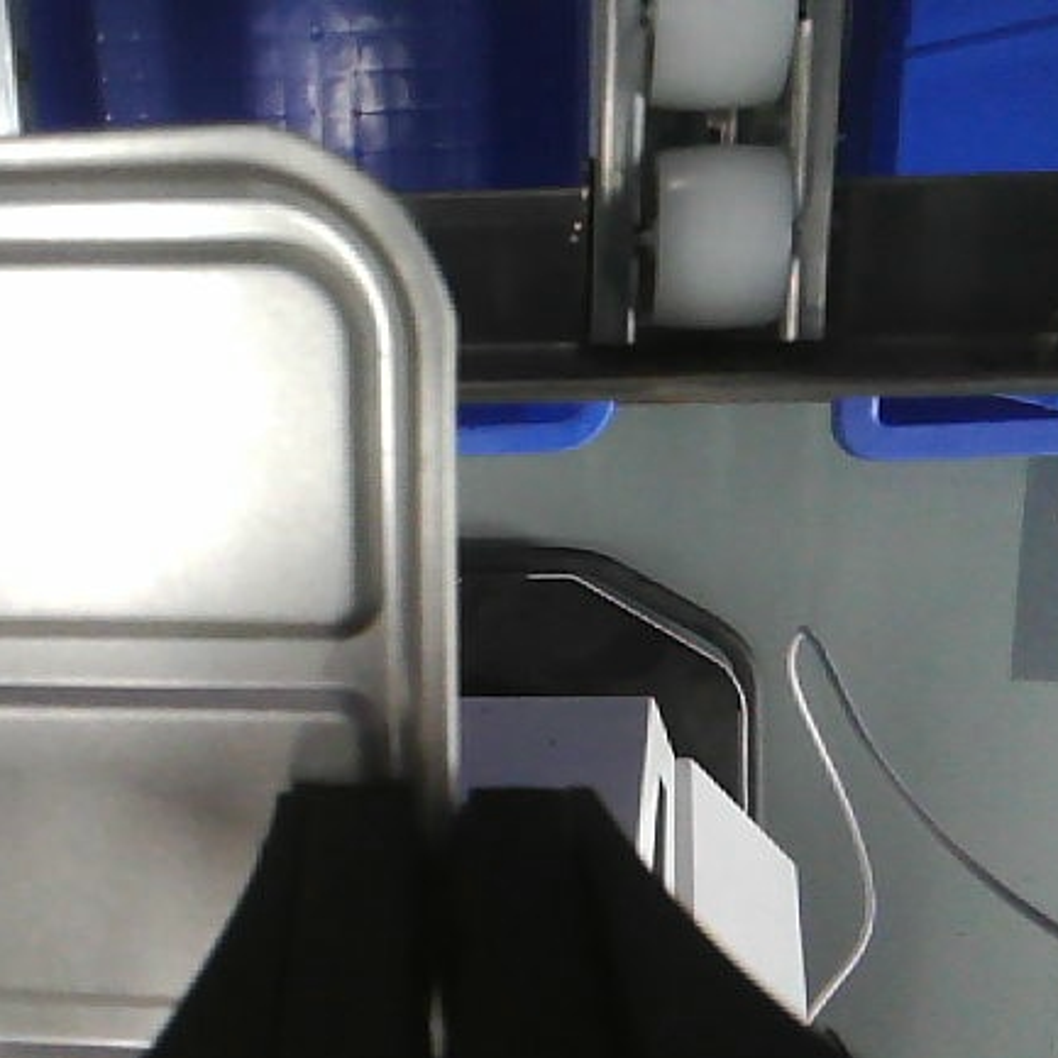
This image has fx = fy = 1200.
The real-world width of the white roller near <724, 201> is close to 2 centimeters.
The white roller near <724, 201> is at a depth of 20 centimeters.
